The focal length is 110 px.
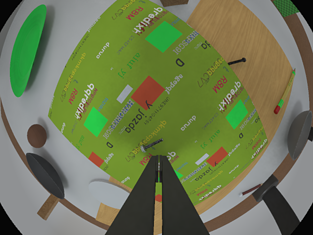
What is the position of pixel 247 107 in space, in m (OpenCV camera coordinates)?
(0.092, -0.010, 0.085)

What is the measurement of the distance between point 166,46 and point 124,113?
64 millimetres

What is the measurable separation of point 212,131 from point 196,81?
0.156 ft

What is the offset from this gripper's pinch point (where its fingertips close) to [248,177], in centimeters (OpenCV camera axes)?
(17.6, 7.8, 4.4)

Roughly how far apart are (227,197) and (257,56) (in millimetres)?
256

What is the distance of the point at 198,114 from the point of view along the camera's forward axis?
8.9 centimetres

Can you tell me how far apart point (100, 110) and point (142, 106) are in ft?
0.126

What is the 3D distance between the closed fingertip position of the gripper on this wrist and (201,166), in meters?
0.048

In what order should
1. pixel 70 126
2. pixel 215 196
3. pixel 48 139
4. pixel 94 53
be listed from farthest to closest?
pixel 215 196 > pixel 48 139 > pixel 70 126 > pixel 94 53

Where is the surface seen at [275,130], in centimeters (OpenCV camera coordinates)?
(20.5, 2.1, 10.9)

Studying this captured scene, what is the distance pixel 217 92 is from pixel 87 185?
0.789ft

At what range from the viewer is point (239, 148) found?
0.098 m

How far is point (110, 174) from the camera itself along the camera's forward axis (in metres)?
0.112

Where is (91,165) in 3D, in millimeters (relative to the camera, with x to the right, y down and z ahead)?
(-96, 70, 133)

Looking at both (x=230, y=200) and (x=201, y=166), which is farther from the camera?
(x=230, y=200)

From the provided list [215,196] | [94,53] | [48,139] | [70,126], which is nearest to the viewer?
[94,53]

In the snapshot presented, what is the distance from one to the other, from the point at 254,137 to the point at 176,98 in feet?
0.360

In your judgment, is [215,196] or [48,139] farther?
[215,196]

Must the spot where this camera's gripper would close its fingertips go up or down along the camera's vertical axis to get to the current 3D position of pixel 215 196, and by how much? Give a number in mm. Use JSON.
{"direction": "down", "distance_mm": 107}

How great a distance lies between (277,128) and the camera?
108 mm

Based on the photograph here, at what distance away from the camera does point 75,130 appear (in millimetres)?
97

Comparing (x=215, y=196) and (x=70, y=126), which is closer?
(x=70, y=126)

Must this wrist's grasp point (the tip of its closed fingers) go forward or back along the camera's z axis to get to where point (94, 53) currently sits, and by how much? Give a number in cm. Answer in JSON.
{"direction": "back", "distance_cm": 2.0}

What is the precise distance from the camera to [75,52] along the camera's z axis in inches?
2.90

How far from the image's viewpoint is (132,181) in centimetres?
11.4

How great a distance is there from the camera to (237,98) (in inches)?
3.27

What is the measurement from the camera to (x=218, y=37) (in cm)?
8.1
